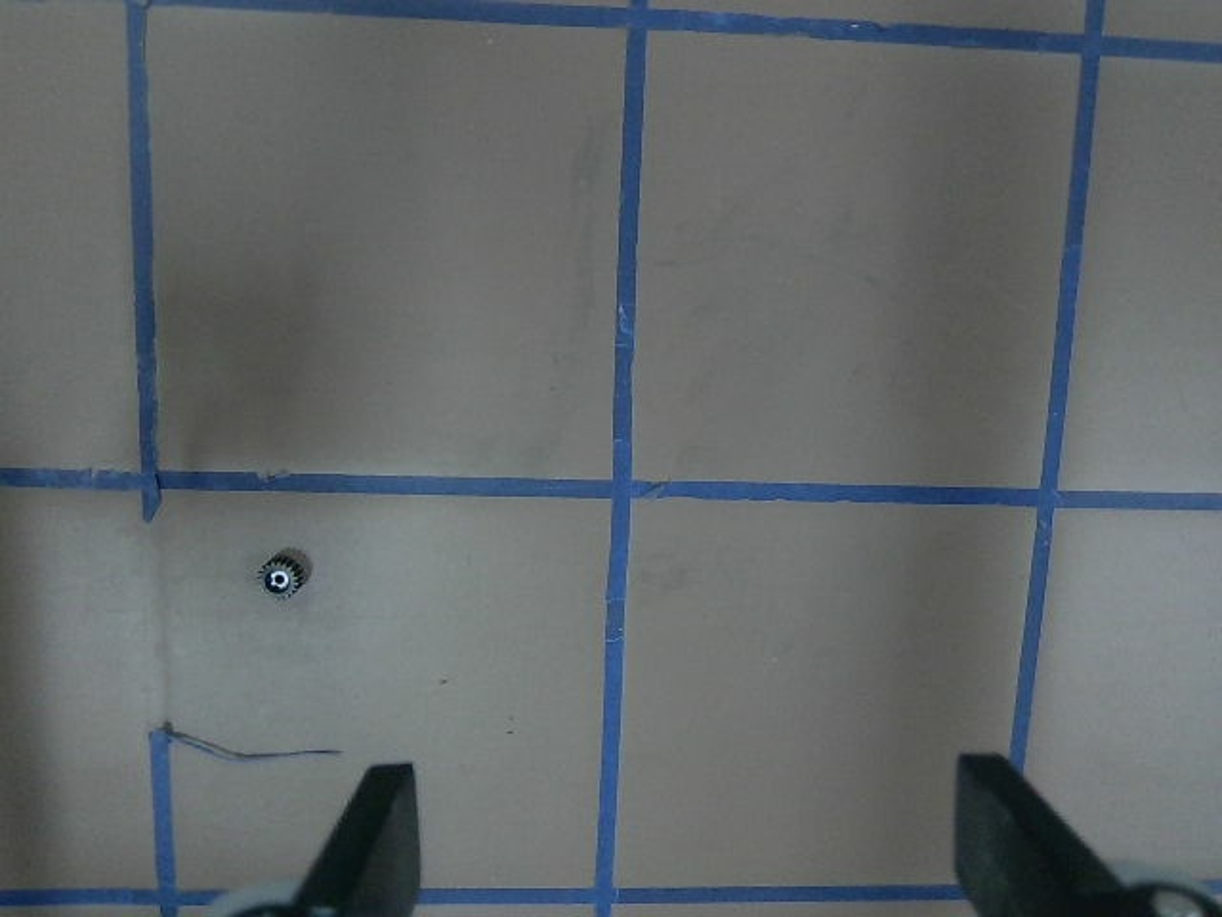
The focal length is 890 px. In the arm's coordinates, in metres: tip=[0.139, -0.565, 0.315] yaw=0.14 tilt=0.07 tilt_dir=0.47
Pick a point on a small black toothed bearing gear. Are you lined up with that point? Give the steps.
Small black toothed bearing gear: pixel (287, 572)
Going straight down, the gripper lands at: (601, 513)
Offset right in the image ~ -0.167 m
Offset up in the image ~ -0.026 m
Image right, in the arm's axes = (cos(yaw), sin(yaw)) = (cos(0.14), sin(0.14)) = (0.990, 0.140)
Image up, in the arm's axes = (-sin(yaw), cos(yaw)) = (-0.140, 0.990)
Move = offset right * image right + offset up * image up = -0.167 * (0.990, 0.140) + (-0.026) * (-0.140, 0.990) = (-0.162, -0.049) m
Target = tip + move = (0.139, -0.565) + (-0.162, -0.049) = (-0.023, -0.614) m
Length of the move = sqrt((-0.162)**2 + (-0.049)**2) = 0.169 m
Lined up (within 0.02 m)? 0.169 >= 0.02, so no
